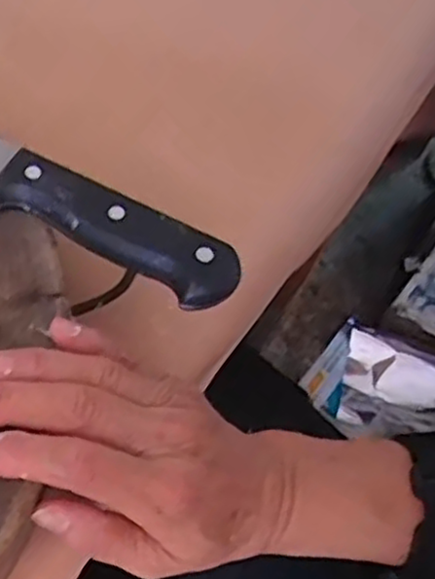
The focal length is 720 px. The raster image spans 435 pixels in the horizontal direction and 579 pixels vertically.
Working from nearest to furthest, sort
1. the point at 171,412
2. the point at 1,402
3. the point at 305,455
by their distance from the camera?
the point at 1,402 → the point at 171,412 → the point at 305,455

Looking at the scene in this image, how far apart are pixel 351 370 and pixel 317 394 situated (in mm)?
64

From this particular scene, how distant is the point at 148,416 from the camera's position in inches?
10.75

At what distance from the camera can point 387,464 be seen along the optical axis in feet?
1.05

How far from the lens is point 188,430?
278 millimetres

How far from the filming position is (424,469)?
319 mm

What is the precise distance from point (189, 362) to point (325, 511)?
0.782ft

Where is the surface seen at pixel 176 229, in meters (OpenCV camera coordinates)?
(-0.018, -0.024, 0.302)

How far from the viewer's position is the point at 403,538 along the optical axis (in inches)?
12.00

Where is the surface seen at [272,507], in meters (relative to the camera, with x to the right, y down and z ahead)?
(0.023, 0.091, 0.297)

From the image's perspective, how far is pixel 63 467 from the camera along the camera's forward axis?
243 millimetres

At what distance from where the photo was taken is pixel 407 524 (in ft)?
1.00

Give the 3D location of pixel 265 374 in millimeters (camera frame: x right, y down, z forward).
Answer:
(31, 58, 488)

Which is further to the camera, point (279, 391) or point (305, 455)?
point (279, 391)

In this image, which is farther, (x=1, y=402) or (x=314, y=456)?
(x=314, y=456)

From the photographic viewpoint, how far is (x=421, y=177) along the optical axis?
1.48 meters

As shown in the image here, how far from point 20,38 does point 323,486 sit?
0.30 m

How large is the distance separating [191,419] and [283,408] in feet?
0.69

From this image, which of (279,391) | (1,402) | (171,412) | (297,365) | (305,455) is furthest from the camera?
(297,365)

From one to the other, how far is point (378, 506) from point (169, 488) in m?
0.10

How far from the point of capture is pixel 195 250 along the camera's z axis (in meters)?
0.30

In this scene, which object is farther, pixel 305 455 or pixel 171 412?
pixel 305 455

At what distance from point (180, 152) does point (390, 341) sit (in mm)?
843
